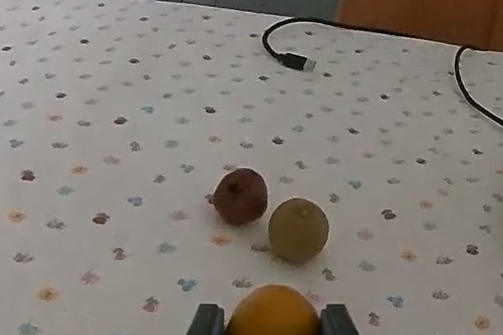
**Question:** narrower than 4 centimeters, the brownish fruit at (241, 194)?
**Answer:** yes

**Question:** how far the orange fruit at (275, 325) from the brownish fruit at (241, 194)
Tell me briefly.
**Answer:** 14.5 centimeters or so.

